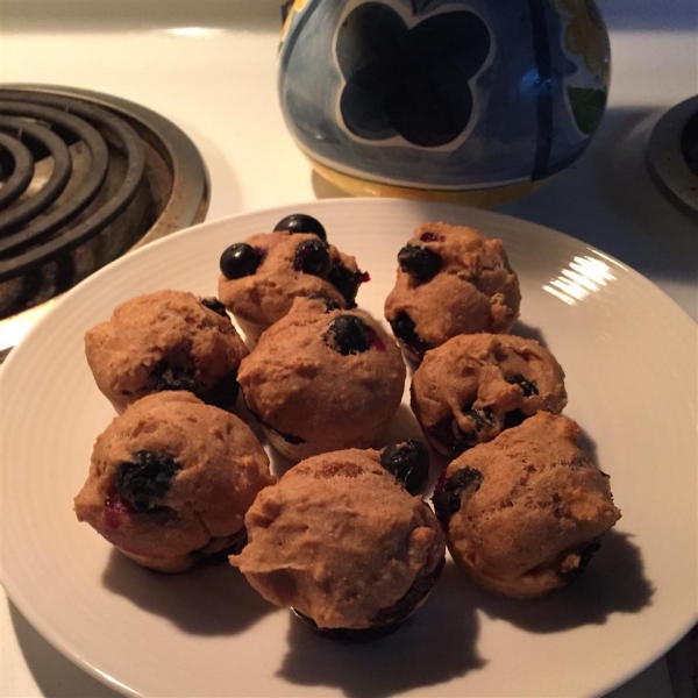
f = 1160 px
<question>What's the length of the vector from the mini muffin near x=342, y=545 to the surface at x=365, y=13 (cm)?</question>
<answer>16.3</answer>
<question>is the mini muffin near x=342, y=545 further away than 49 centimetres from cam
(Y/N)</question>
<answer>N.</answer>
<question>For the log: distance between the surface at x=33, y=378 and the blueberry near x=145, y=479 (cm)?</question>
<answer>6.9</answer>
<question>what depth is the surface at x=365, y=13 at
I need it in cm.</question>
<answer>33.9</answer>
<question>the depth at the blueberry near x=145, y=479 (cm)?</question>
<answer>27.3</answer>
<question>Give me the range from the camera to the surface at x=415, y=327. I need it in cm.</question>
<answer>33.4</answer>
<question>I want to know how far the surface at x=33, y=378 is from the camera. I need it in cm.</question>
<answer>32.4</answer>
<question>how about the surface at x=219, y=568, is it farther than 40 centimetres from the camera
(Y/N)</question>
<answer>N.</answer>
